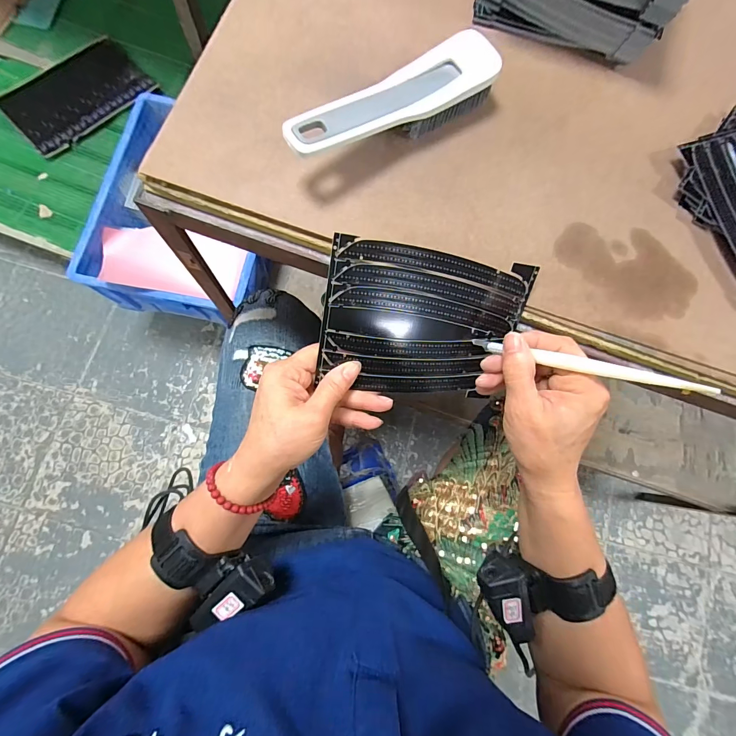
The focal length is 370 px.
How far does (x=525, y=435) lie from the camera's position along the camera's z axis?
10.31 inches

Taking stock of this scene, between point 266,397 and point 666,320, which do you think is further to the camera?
point 666,320

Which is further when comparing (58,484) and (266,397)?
(58,484)

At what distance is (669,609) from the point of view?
96.0 centimetres

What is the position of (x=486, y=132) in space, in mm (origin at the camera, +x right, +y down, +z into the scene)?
(105, -208, 327)

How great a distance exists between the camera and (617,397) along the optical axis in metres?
0.829

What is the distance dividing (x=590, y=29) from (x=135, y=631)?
64.0cm

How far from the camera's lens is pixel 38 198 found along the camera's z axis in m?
0.937

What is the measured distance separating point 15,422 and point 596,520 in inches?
62.03

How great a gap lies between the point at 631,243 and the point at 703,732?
51.28 inches

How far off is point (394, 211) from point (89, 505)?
3.541ft

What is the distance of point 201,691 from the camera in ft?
0.645

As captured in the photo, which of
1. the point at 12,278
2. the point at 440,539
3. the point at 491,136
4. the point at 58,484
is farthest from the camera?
the point at 12,278

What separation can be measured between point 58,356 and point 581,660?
1.275 metres

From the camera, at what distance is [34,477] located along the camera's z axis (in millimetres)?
941

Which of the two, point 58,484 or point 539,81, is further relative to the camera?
point 58,484

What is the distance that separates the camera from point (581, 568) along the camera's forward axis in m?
0.281

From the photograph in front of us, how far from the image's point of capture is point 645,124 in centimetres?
35.4

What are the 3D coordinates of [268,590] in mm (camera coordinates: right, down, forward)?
(-77, 172, 287)

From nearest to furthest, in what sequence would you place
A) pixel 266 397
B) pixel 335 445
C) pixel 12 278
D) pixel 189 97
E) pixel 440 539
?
pixel 266 397, pixel 189 97, pixel 440 539, pixel 335 445, pixel 12 278

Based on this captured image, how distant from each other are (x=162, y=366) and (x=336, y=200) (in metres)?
0.914

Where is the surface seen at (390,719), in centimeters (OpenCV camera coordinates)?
(1.1, 17.6, 18.5)

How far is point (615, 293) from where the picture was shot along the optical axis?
12.18 inches
